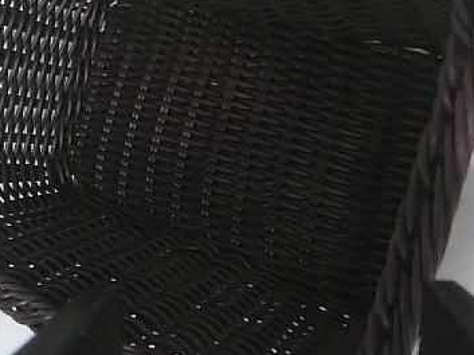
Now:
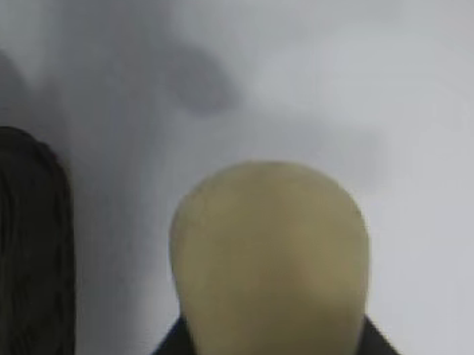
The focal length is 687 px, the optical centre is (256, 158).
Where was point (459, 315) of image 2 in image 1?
out of view
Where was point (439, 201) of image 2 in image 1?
out of view
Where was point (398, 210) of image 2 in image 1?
out of view
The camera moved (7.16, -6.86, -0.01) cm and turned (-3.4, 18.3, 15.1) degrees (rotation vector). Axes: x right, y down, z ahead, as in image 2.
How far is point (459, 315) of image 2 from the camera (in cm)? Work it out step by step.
In image 1: out of view, so can't triangulate
Depth by eye ≈ 29.0 cm
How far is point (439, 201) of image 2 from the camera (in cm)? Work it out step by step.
In image 1: out of view, so can't triangulate
Depth by eye ≈ 29.4 cm
